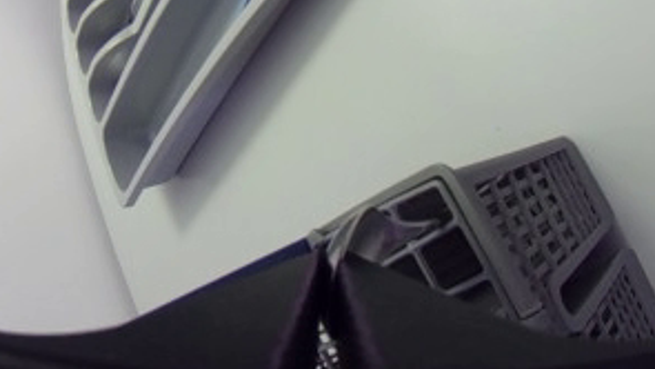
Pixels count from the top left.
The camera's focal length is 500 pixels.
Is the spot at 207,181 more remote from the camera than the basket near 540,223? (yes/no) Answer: Yes.
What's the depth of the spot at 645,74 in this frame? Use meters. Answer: 0.190 m.
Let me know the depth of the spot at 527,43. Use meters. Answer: 0.228 m.
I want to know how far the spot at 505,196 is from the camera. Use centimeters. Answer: 15.4 cm.
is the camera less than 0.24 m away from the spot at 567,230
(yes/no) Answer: Yes.
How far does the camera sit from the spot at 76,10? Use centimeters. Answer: 53.5 cm.
